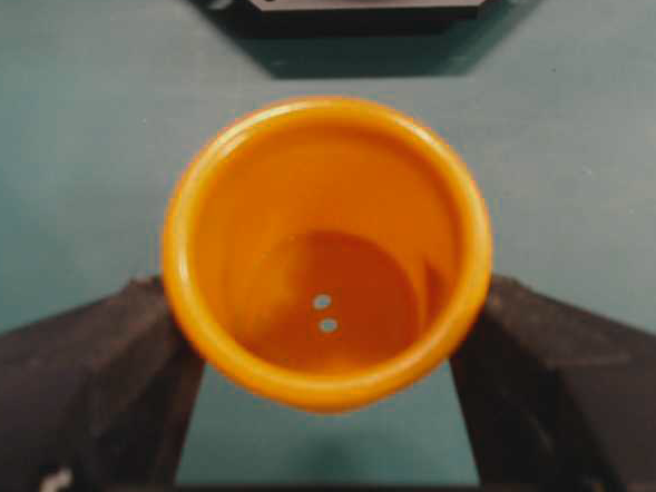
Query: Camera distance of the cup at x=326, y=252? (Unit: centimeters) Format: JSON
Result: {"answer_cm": 16.0}
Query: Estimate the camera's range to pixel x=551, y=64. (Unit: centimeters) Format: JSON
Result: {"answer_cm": 26.6}
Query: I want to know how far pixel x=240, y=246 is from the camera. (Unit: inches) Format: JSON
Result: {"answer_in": 5.8}
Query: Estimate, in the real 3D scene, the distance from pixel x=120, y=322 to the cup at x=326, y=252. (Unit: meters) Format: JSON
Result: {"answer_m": 0.065}
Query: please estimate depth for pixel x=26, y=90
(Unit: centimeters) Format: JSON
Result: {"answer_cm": 26.5}
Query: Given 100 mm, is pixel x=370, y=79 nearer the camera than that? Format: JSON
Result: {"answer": false}
